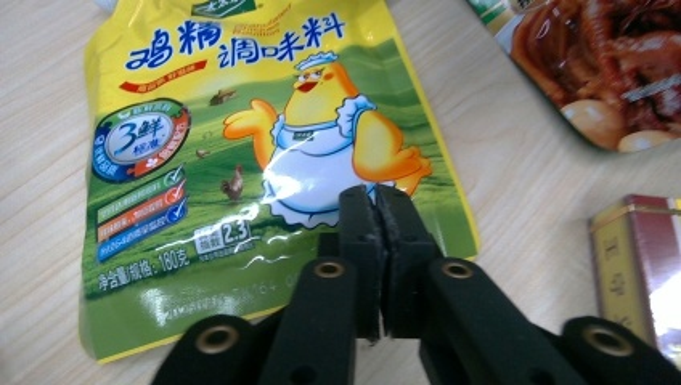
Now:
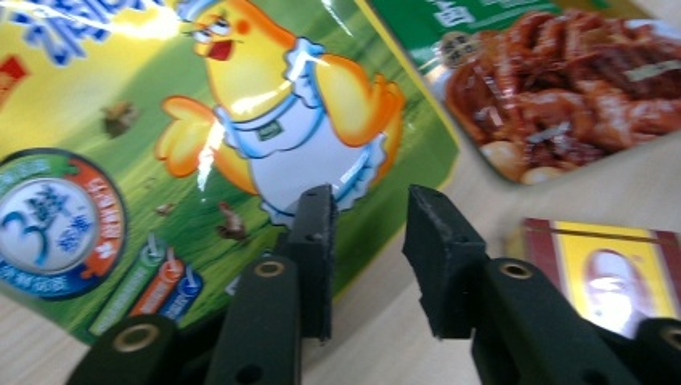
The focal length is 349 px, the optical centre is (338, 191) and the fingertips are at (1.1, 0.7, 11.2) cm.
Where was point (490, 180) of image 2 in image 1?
[572, 148]
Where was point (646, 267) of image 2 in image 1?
out of view
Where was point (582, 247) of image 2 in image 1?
out of view
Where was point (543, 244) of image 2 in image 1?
[656, 228]
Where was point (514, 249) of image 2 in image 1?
[608, 233]
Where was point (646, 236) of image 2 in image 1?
out of view
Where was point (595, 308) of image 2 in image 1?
out of view
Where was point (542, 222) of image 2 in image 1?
[656, 200]
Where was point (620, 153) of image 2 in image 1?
out of view
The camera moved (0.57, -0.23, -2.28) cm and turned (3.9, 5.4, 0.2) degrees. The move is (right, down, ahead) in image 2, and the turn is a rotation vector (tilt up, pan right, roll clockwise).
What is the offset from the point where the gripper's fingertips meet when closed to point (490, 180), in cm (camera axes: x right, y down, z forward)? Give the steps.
In image 1: (572, 148)
Lens distortion: small
Corrected for the turn = (572, 148) rotated by (-3.9, -5.4, -0.2) degrees = (526, 173)
Shift in x = 526 − 490 = 36 px
Pixels from centre = 526 − 338 = 188 px
Depth = (focal length × move right − pixels from centre × move ahead) ÷ shift = (349 × 0.57 − 188 × (-2.28)) ÷ 36 = (198.93 − (-428.64)) ÷ 36 = 627.57 ÷ 36 = 17.4 cm
Right of the camera = (x − centre x) × depth ÷ focal length = (490 − 338) × 17.4 ÷ 349 = 7.6 cm
Down from the camera = (y − centre y) × depth ÷ focal length = (180 − 191) × 17.4 ÷ 349 = -0.5 cm
From the fingertips = (right, down, depth) − fingertips = (7.6, -0.5, 17.4) − (1.1, 0.7, 11.2) = (6.5, -1.2, 6.2) cm
Between the fingers? no
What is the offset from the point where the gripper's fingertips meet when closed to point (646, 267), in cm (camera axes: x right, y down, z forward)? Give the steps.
In image 1: out of view, so can't triangulate
Estimated depth ≈ 12.6 cm
Right of the camera = (x − centre x) × depth ÷ focal length = (646 − 338) × 12.6 ÷ 349 = 11.1 cm
Down from the camera = (y − centre y) × depth ÷ focal length = (267 − 191) × 12.6 ÷ 349 = 2.7 cm
From the fingertips = (right, down, depth) − fingertips = (11.1, 2.7, 12.6) − (1.1, 0.7, 11.2) = (10.0, 2.0, 1.4) cm
Between the fingers? no
